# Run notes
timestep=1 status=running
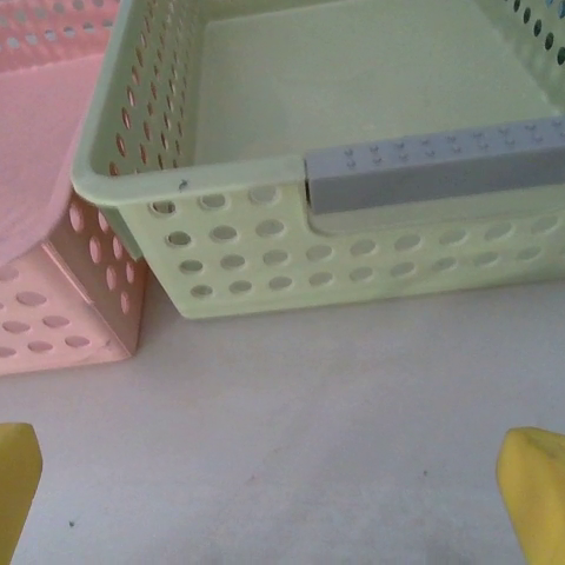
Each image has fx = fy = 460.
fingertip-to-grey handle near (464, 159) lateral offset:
5 centimeters right
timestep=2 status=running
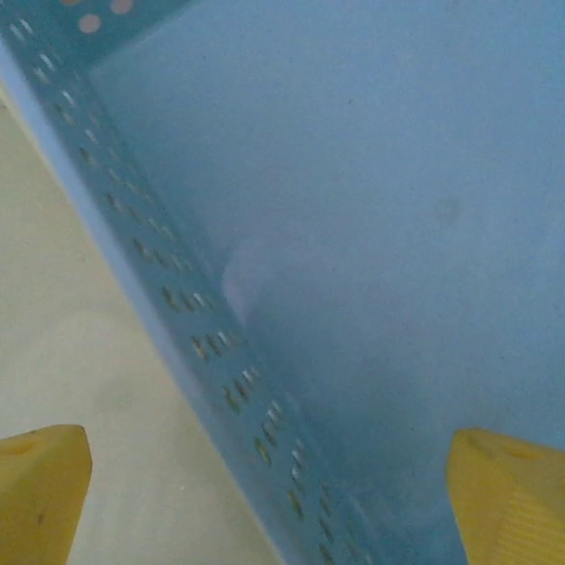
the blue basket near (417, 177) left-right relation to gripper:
Right
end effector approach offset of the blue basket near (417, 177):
12 centimeters
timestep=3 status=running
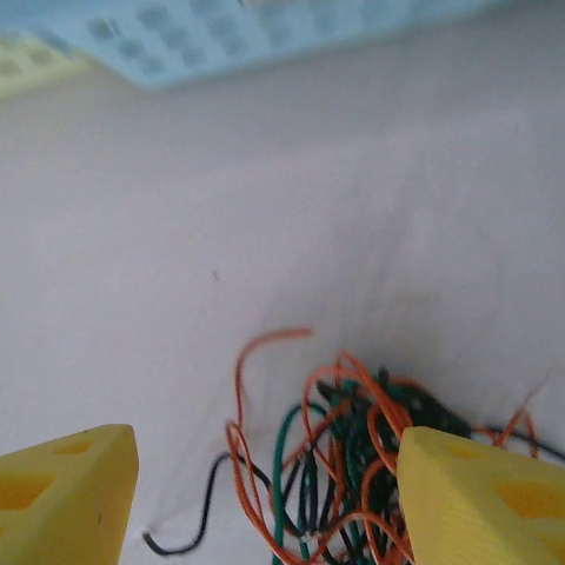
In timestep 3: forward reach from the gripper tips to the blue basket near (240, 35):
9 centimeters
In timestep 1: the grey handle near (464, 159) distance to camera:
11 centimeters
